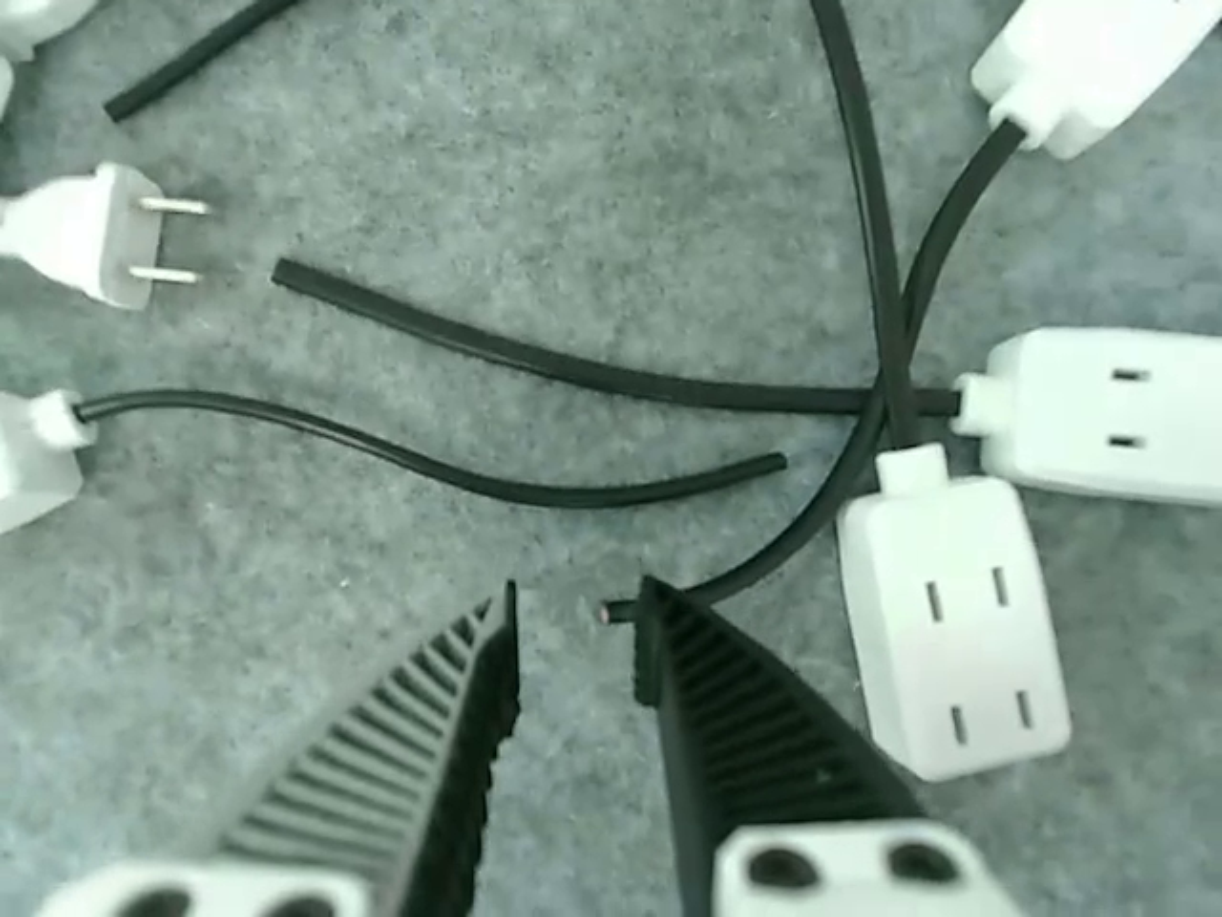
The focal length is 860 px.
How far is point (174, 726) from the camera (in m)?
0.161
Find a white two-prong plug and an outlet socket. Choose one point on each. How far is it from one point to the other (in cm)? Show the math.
White two-prong plug: at (84, 235), depth ≈ 15.3 cm
Outlet socket: at (951, 614), depth ≈ 14.8 cm
Gap in the image plane ≈ 16.5 cm
Depth gap = 15.3 − 14.8 = 0.5 cm
Distance = √(gap in the image plane² + depth gap²) = √(16.5² + 0.5²) = 16.5 cm
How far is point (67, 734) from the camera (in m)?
0.159
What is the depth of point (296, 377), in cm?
16.7
